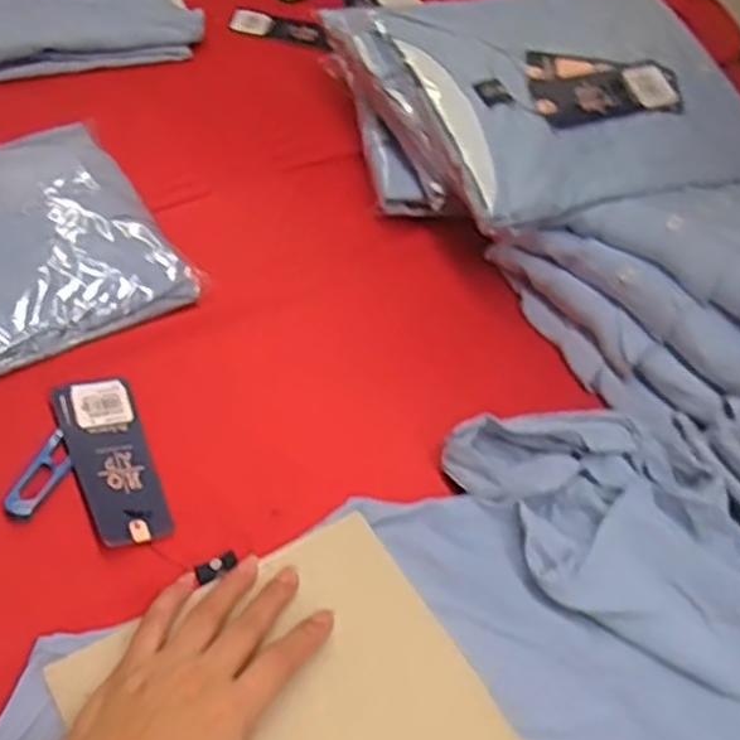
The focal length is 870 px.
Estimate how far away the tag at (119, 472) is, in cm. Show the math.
Endpoints: (85, 382), (139, 544)
Physical size ≈ 10.5 cm
Size in the image = √((139 − 85)² + (544 − 382)²) = 171 px
Distance = focal length × physical size ÷ size in the image = 870 × 10.5 ÷ 171 = 53.4 cm
